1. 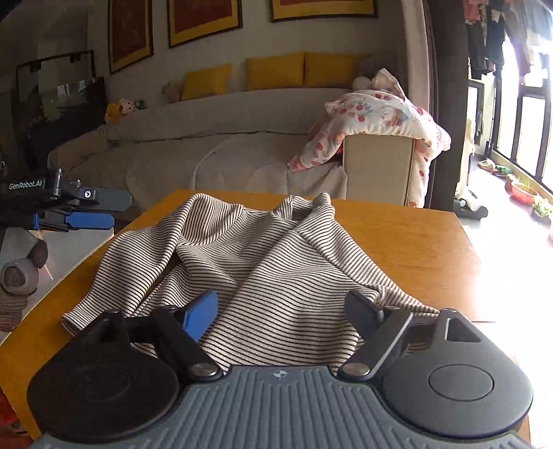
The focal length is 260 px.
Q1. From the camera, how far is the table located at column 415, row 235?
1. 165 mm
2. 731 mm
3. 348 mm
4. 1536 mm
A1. 3. 348 mm

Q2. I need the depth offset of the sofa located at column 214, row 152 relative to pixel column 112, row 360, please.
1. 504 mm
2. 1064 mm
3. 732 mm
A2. 2. 1064 mm

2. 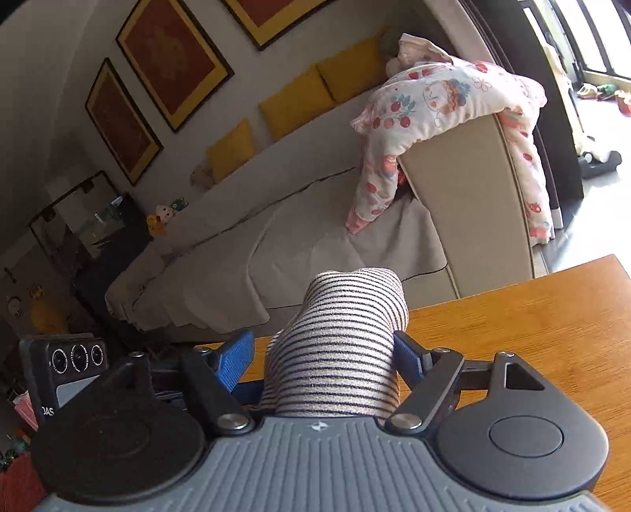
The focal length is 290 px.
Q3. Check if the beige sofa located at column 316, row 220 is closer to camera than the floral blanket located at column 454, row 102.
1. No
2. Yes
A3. 1. No

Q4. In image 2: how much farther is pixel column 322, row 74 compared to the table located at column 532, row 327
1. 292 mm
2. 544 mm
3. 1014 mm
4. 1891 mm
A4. 3. 1014 mm

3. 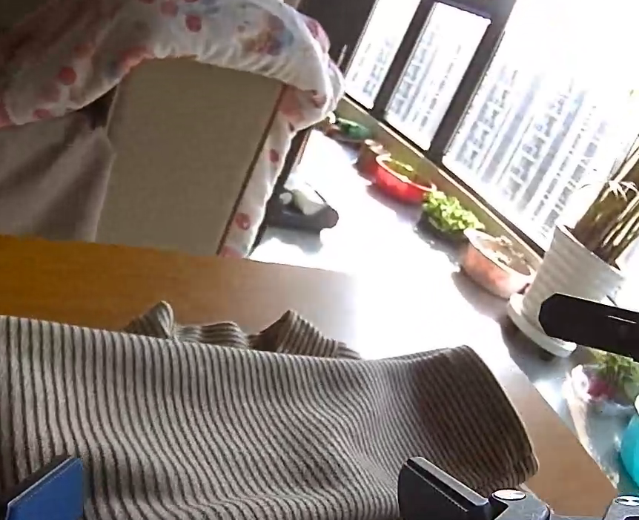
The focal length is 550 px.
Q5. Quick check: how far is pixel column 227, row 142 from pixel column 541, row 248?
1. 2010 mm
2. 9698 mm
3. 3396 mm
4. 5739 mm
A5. 1. 2010 mm

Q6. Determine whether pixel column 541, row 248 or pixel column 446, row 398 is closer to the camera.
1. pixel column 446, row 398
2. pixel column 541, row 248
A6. 1. pixel column 446, row 398

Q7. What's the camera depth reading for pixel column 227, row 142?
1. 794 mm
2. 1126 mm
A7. 1. 794 mm

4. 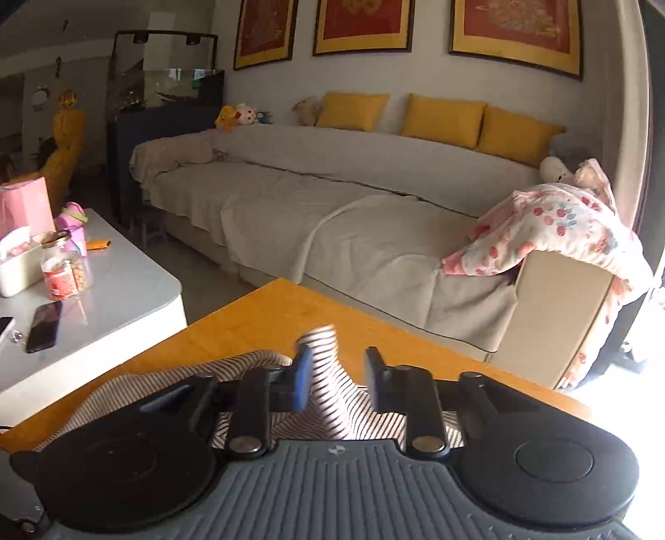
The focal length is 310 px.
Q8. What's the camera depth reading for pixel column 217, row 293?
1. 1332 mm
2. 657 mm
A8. 1. 1332 mm

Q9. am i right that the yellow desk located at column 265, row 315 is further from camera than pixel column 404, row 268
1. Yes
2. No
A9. 2. No

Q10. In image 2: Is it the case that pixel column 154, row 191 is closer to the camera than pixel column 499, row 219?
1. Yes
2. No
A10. 2. No

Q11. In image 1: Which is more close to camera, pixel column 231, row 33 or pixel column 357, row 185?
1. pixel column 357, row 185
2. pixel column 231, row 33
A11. 1. pixel column 357, row 185

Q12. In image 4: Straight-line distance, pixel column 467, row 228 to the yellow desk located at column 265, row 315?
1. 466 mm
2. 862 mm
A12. 2. 862 mm

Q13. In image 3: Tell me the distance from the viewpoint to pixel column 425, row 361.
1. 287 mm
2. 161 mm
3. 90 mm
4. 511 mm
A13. 1. 287 mm

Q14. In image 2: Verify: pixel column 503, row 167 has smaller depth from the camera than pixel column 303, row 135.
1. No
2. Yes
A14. 2. Yes

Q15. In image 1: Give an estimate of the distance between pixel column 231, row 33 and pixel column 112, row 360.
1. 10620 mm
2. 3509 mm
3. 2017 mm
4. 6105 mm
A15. 3. 2017 mm

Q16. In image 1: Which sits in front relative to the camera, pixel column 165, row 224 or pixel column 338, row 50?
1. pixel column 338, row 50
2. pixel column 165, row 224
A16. 2. pixel column 165, row 224

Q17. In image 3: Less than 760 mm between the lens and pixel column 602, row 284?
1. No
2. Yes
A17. 1. No

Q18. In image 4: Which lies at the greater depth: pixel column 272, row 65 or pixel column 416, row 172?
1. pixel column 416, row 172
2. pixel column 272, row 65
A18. 2. pixel column 272, row 65

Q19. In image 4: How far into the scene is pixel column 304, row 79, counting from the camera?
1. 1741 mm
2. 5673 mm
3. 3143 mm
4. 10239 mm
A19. 1. 1741 mm

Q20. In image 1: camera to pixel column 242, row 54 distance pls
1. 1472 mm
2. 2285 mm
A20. 1. 1472 mm

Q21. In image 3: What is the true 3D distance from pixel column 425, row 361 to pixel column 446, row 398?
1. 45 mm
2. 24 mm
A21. 2. 24 mm

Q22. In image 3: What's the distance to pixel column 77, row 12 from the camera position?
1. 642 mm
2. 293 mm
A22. 1. 642 mm

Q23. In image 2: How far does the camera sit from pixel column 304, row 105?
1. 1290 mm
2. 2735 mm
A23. 1. 1290 mm

